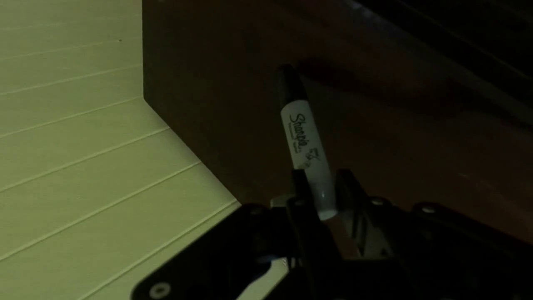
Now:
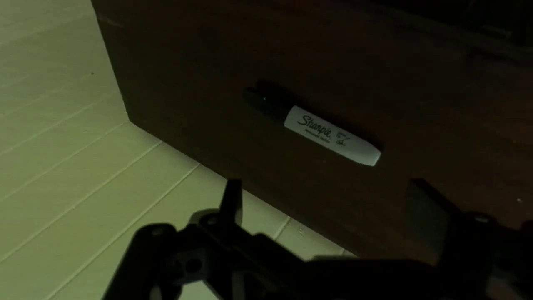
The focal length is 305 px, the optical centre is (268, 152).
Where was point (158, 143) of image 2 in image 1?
[164, 128]
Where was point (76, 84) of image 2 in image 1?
[101, 46]
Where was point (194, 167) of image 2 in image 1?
[193, 164]
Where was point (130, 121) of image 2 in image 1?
[144, 98]
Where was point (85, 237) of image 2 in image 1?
[61, 204]
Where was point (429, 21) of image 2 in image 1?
[496, 92]
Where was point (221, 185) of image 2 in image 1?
[215, 189]
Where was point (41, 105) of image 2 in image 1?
[60, 57]
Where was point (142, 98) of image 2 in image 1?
[162, 79]
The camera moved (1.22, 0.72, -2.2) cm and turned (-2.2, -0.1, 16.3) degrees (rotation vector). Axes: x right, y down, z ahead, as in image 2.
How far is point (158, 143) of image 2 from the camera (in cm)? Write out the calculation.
In image 1: (164, 128)
Lens distortion: small
With the camera's turn undone = (164, 128) rotated by (2.2, 0.1, -16.3) degrees = (160, 147)
Parallax in y = 147 − 143 = 4 px, too small to triangulate
Depth by eye ≈ 53.3 cm
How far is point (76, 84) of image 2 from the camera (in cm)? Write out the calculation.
In image 1: (101, 46)
Lens distortion: small
With the camera's turn undone = (101, 46) rotated by (2.2, 0.1, -16.3) degrees = (75, 85)
Parallax in x = 75 − 76 = -1 px, too small to triangulate
Depth by eye ≈ 62.9 cm
